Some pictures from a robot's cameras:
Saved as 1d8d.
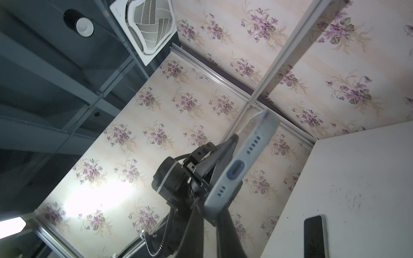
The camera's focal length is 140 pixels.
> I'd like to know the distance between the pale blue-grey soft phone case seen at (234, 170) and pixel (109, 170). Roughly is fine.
84 cm
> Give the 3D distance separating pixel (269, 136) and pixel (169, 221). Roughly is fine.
29 cm
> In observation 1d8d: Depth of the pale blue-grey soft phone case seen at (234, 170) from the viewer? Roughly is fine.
8 cm
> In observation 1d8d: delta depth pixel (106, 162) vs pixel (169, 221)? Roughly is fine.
44 cm
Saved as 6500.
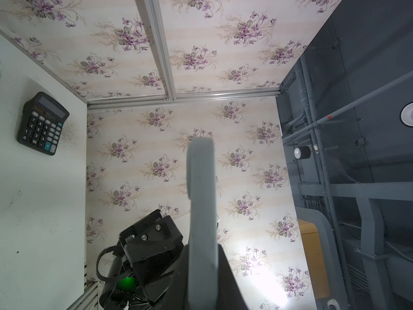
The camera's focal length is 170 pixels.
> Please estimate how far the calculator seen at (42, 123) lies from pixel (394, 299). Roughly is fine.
305 cm
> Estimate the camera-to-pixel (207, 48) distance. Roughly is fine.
63 cm
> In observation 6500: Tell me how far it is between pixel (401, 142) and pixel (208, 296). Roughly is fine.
303 cm
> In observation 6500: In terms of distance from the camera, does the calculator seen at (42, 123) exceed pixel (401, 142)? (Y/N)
N
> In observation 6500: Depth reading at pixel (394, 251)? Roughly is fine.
183 cm
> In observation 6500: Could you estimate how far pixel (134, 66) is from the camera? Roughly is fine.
66 cm
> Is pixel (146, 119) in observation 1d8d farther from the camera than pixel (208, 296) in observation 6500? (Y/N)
Y
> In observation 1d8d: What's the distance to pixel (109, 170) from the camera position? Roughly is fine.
72 cm
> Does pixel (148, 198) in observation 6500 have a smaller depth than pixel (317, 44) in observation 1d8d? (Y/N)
N
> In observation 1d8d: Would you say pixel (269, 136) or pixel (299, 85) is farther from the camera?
Pixel (299, 85)
